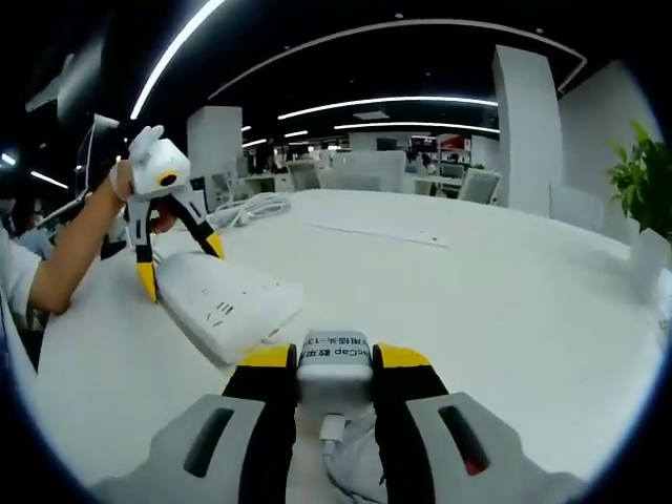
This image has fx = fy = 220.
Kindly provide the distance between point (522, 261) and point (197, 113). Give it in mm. 5076
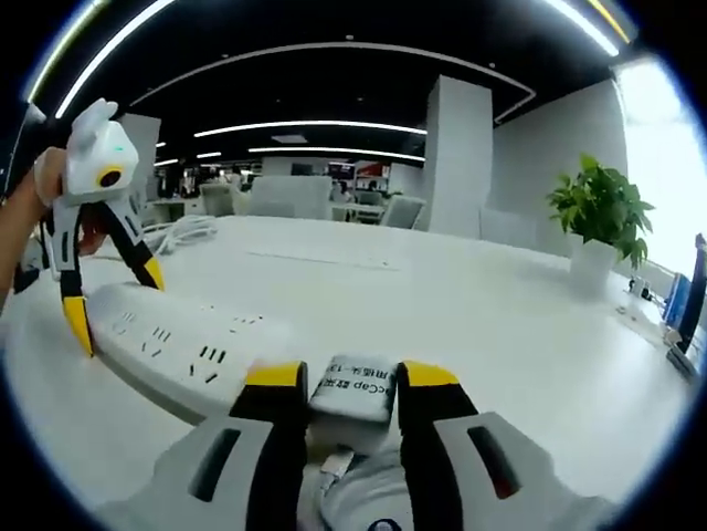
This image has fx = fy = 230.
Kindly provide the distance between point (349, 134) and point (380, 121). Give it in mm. 810
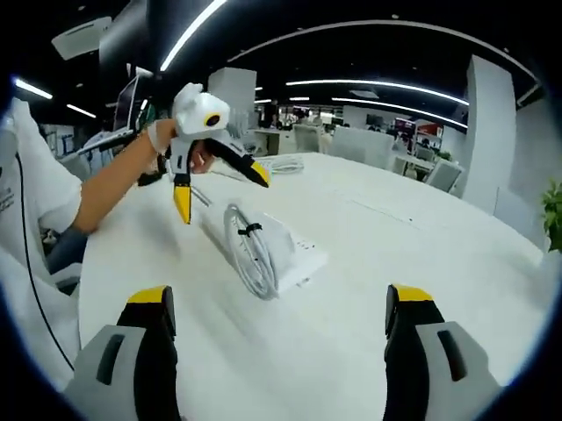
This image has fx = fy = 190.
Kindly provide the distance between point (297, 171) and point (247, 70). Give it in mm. 4550
